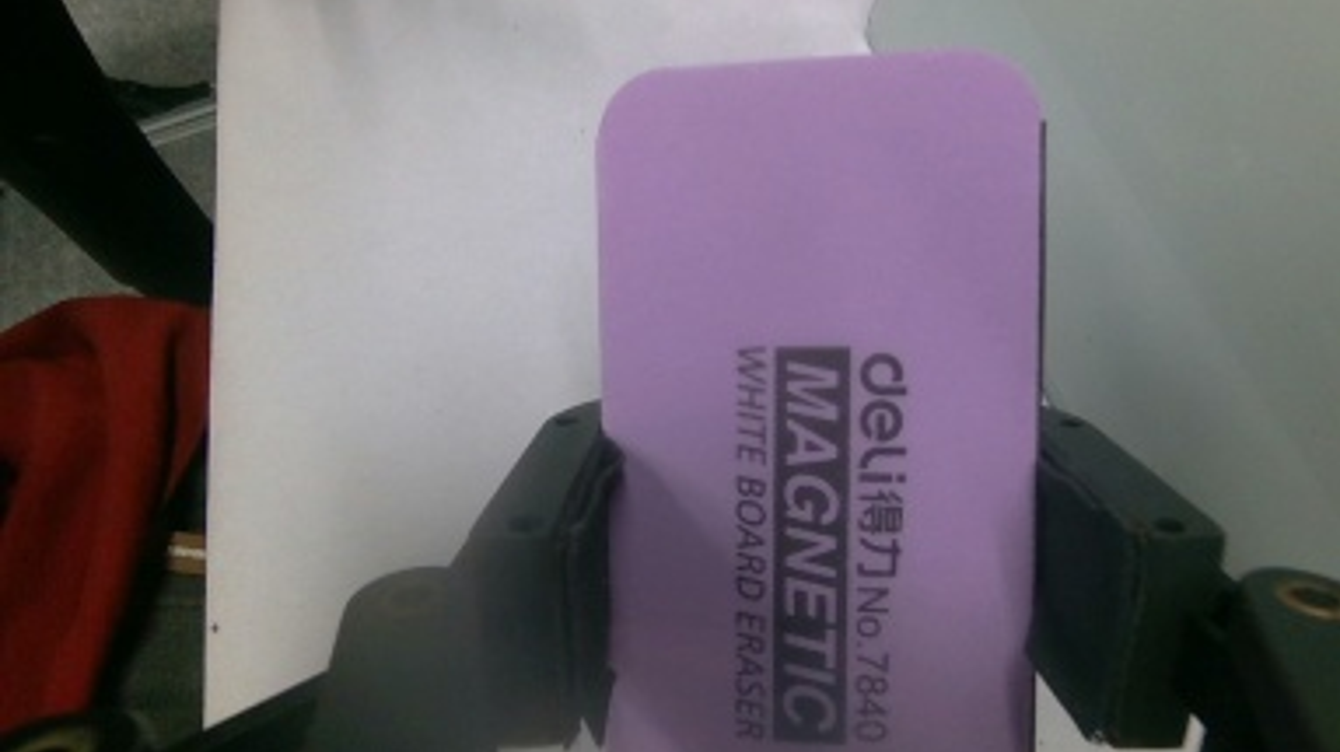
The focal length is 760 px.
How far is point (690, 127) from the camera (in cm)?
8.6
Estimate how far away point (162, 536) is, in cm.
26.3
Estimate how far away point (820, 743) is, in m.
0.086
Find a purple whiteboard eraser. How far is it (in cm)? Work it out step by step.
Pixel: (820, 183)
Edges: (614, 440), (1033, 440)
Span in pixels = 1033 - 614 = 419 px
Real span ≈ 4.7 cm
Distance from the camera = focal length × real span / span in pixels = 760 × 4.7 / 419 = 8.5 cm
